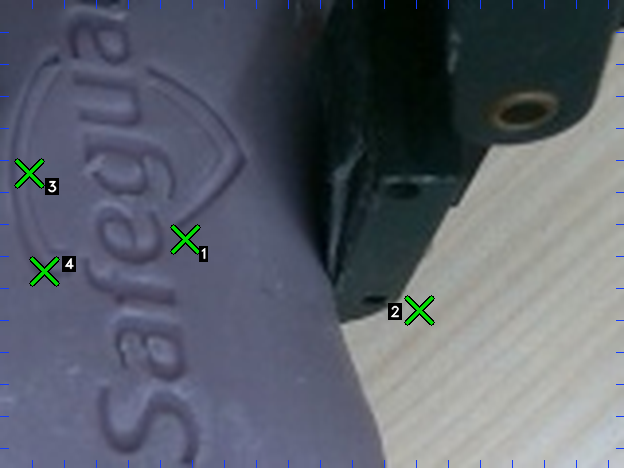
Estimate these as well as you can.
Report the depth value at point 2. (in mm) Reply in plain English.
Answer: From the lens, point 2 is about 222 millimeters away.
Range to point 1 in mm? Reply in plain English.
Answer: The distance between the camera and point 1 comes out to 70 millimeters.
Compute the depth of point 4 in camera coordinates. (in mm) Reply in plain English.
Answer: Point 4 is at a depth of 68 millimeters.
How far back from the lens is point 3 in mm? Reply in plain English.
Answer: The range from the camera to point 3 is 71 millimeters.
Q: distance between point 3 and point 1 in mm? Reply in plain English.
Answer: The distance of point 3 from point 1 is about 15 millimeters.
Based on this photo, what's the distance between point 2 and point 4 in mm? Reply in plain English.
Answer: A straight line from point 2 to point 4 would be 162 millimeters long.
